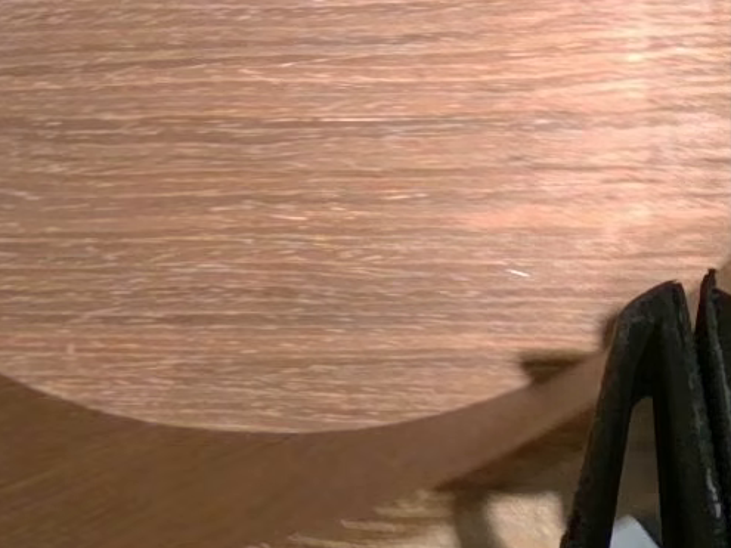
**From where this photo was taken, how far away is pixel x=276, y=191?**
25.1cm.

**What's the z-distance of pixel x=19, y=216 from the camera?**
27.4cm.

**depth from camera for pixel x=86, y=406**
26.8cm.

